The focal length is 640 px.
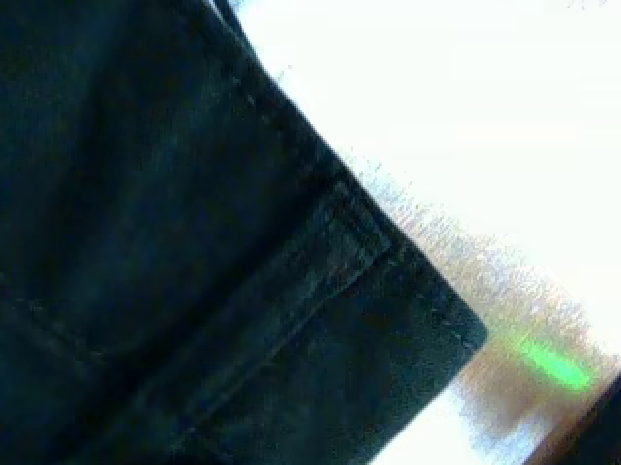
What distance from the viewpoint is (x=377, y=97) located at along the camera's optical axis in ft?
0.542

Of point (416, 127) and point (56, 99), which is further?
point (416, 127)

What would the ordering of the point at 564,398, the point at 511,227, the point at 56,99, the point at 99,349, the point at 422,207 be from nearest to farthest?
the point at 56,99, the point at 99,349, the point at 422,207, the point at 511,227, the point at 564,398

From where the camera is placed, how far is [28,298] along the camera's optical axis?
0.367 ft

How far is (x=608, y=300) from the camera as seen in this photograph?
1.042ft

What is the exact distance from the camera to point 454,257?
21.6cm

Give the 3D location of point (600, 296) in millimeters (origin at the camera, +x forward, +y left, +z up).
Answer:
(311, -128, -30)

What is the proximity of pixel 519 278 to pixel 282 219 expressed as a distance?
14.8 cm

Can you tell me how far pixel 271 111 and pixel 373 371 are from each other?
6.4cm

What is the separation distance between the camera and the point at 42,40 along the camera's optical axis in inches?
3.87

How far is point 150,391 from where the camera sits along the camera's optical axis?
129 millimetres

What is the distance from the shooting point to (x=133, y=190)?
115mm

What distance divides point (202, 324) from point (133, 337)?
1.4 cm

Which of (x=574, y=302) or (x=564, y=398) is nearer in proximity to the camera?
(x=574, y=302)

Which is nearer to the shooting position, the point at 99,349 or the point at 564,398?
the point at 99,349

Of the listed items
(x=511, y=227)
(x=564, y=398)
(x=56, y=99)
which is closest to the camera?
(x=56, y=99)

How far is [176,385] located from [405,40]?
9.9cm

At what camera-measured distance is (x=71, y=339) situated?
119mm

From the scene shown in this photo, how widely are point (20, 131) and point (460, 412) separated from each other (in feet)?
0.709

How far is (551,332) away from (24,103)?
25.0cm

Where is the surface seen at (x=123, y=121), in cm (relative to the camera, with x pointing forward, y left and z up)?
(11.1, 3.3, 2.0)

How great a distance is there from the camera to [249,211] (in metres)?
0.128

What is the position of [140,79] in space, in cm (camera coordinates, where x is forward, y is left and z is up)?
(11.0, 3.0, 2.7)
